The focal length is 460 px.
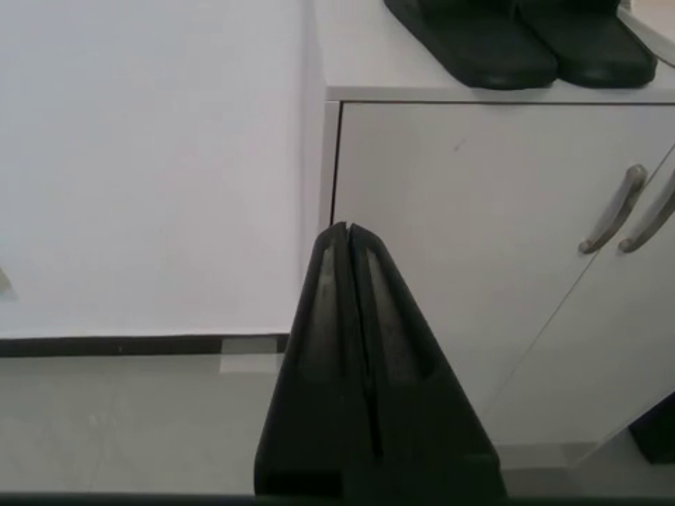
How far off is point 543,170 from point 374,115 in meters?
0.131

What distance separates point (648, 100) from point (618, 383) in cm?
43.1

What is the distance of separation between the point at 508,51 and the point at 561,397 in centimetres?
49.7

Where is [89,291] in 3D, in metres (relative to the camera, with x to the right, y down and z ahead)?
(-0.424, 0.066, 0.747)

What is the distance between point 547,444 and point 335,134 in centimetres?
79.1

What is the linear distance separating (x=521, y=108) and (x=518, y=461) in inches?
29.88

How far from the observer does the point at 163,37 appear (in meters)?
0.486

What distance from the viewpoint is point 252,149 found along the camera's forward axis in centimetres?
58.7

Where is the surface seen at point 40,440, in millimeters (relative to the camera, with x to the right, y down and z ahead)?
(-527, 332, 762)

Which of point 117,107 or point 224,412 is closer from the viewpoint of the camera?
point 117,107

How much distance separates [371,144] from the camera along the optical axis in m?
0.287

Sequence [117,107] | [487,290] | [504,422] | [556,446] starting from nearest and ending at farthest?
1. [487,290]
2. [117,107]
3. [504,422]
4. [556,446]

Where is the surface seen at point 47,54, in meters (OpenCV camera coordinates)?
(-0.319, -0.218, 0.479)

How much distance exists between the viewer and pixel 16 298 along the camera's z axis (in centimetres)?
74.0

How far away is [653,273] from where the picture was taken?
1.408 feet

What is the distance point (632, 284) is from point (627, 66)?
23.6 centimetres

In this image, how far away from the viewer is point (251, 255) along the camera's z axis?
2.368 feet

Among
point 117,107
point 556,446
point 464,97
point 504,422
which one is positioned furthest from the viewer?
point 556,446

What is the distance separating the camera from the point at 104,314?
793mm

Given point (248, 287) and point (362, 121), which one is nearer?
point (362, 121)

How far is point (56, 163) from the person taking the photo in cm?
57.1

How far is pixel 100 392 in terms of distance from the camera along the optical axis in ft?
2.714

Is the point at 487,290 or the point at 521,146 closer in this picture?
the point at 521,146
